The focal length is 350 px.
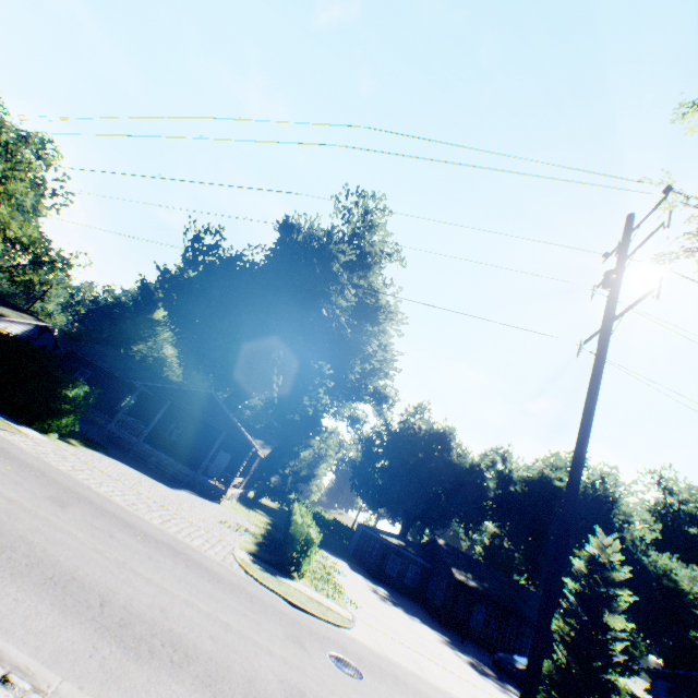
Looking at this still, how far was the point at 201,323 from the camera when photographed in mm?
37875

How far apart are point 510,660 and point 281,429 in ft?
88.4

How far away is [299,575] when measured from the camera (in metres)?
16.1

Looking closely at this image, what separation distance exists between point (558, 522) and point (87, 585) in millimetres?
8973

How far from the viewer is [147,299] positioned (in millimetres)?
47844

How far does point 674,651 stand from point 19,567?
290ft

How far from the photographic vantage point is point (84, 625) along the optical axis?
5941mm

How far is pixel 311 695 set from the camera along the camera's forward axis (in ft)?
25.2

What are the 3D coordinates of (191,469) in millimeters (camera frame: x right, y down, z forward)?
(-12072, 9232, 26734)

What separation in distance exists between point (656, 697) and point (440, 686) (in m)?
44.5

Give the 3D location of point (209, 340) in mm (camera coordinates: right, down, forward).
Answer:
(-14381, -846, 36094)

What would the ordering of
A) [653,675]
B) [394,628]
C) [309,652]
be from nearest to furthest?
[309,652], [394,628], [653,675]

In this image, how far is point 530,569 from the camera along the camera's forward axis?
44.0 metres

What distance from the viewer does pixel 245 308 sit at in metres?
30.1

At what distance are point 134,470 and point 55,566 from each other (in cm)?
1541

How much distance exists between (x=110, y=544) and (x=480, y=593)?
95.1 ft

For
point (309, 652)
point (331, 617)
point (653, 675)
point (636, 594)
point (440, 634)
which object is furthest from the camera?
point (653, 675)

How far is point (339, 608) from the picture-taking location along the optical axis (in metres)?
15.4

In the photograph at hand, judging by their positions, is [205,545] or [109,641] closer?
[109,641]

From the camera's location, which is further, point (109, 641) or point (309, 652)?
point (309, 652)

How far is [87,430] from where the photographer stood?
25.6m

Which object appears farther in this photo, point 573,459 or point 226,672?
point 226,672

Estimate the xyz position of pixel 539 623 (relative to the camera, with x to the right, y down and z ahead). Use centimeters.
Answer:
(259, 374, 476)
